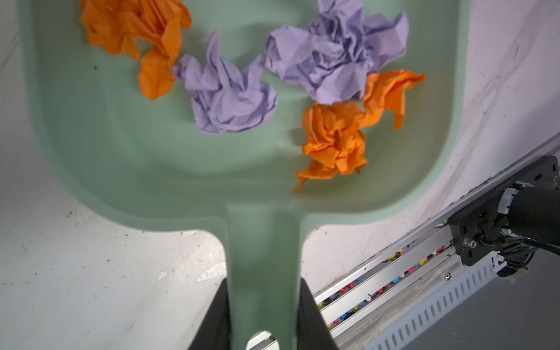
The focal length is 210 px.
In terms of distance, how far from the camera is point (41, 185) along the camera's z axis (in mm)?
152

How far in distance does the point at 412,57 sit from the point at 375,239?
0.211m

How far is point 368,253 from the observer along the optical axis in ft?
0.856

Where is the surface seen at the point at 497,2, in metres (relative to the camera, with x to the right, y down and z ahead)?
(0.267, -0.199, 0.280)

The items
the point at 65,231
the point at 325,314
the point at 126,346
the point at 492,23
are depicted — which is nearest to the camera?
the point at 65,231

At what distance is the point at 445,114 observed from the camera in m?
0.082

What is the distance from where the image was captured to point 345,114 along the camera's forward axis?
99mm

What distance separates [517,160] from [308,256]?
0.337m

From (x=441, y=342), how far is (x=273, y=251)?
0.376 m

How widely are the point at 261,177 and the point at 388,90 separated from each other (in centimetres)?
6.5

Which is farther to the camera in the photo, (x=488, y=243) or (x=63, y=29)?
(x=488, y=243)

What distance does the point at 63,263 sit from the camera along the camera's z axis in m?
0.164

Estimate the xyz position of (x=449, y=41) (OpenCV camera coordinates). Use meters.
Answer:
(0.061, -0.045, 0.081)

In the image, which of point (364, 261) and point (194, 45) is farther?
point (364, 261)

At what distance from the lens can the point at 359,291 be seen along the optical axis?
0.881ft

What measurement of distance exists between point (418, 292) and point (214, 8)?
35.5 centimetres

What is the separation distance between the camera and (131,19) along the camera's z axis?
7.7 centimetres

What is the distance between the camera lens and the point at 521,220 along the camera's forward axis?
294 mm

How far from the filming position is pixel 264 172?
104 millimetres

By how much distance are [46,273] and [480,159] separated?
48.0cm

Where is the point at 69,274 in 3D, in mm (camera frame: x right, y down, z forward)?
(-172, 76, 166)

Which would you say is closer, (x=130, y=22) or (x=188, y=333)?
(x=130, y=22)

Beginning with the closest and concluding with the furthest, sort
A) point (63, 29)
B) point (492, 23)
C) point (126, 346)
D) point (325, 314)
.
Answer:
point (63, 29)
point (126, 346)
point (325, 314)
point (492, 23)
